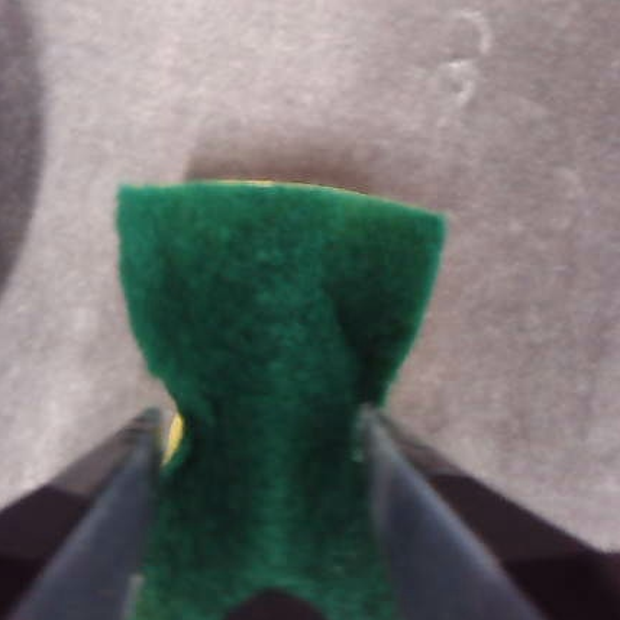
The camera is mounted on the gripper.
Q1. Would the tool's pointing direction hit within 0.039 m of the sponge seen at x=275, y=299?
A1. Yes

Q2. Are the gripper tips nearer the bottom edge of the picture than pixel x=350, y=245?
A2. Yes

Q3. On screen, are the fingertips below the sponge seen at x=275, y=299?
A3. Yes

